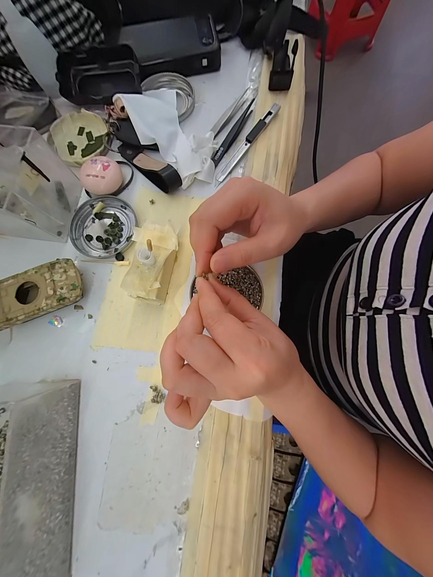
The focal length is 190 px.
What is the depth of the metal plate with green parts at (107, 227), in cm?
23.5
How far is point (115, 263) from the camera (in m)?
0.227
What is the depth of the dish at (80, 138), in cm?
25.8
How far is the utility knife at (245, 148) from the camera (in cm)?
24.8
